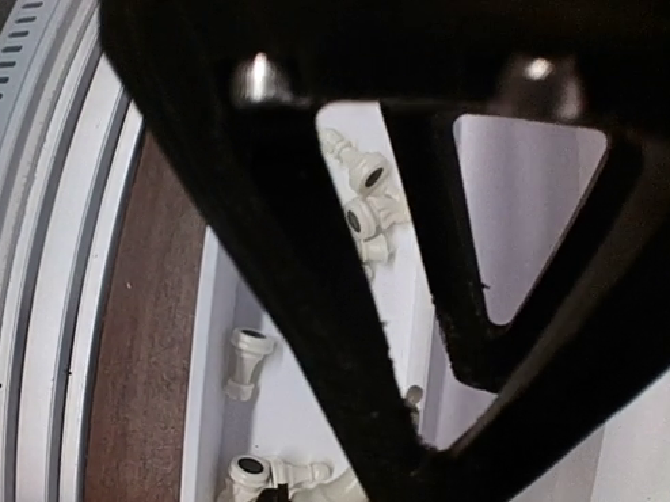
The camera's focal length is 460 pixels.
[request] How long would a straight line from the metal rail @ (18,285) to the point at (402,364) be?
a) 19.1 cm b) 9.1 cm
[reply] a
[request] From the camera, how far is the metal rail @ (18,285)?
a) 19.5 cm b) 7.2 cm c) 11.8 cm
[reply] a
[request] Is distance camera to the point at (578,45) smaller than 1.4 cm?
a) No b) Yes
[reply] a
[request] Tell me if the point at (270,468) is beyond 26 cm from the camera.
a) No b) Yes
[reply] a
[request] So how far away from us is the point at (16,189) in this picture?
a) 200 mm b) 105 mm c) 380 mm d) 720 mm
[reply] a
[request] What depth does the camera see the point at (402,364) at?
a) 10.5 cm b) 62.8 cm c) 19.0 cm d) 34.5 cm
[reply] c
